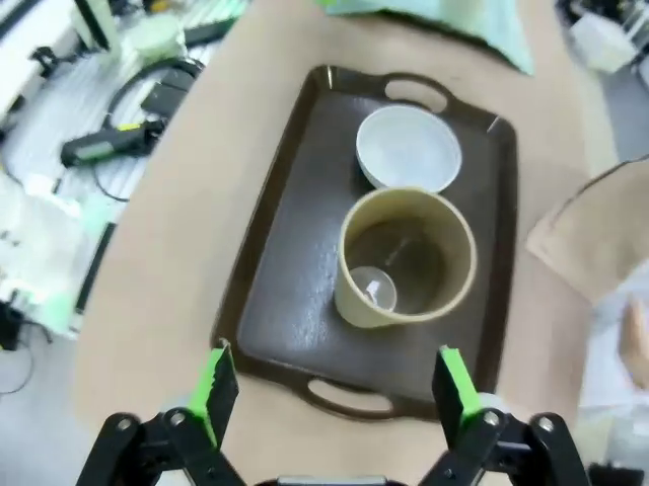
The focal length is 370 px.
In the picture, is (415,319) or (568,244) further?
(568,244)

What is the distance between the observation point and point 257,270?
0.373 m

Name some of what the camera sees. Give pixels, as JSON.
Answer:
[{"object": "tan tumbler", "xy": [406, 254]}]

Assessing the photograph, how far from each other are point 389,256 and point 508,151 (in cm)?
23.8

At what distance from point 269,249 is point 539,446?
1.087 feet

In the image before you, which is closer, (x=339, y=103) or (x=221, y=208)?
(x=221, y=208)

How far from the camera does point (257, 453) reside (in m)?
0.318

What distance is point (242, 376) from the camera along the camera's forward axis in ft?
1.124

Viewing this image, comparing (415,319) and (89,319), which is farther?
(89,319)

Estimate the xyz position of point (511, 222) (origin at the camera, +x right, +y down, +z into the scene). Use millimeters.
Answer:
(213, -35, 394)

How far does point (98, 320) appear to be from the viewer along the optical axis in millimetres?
348

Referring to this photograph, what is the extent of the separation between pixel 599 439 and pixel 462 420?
1713 mm

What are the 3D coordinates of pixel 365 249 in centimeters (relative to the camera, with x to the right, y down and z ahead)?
(3.4, -0.2, 34.4)

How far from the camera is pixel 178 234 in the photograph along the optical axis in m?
0.385

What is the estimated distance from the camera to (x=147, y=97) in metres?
0.600

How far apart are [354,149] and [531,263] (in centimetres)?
25.7

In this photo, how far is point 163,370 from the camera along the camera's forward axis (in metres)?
0.338

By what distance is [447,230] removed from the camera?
24.4cm
